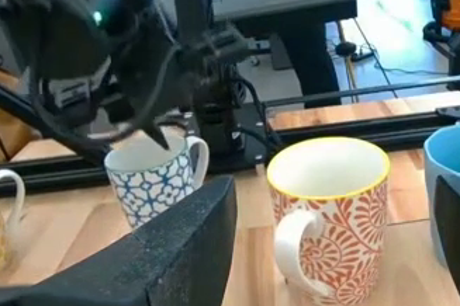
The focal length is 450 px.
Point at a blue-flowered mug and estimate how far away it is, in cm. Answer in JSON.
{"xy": [155, 174], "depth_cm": 44.2}
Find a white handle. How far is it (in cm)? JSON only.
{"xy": [298, 225], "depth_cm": 28.3}
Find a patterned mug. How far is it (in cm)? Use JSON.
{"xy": [327, 173], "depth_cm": 34.4}
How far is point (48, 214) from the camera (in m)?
0.57
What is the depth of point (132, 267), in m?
0.06
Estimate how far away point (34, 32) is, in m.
0.30
